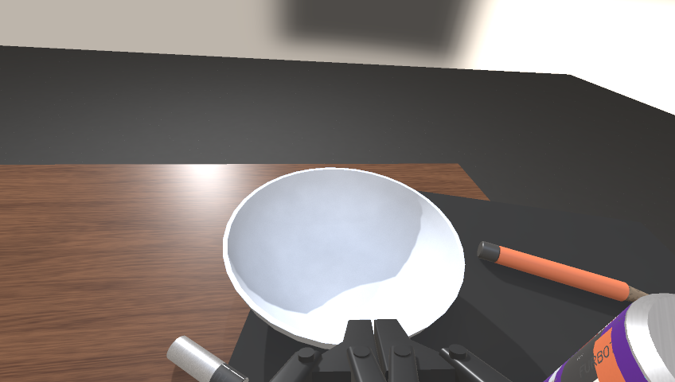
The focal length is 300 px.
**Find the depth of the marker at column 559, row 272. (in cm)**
25.1cm.

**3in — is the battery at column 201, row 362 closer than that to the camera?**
Nope.

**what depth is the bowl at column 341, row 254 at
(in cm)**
26.0cm.

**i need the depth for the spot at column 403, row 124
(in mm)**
2724mm.

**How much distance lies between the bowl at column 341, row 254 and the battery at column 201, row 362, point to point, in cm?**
12.7cm.

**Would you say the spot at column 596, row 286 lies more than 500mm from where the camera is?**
Nope.

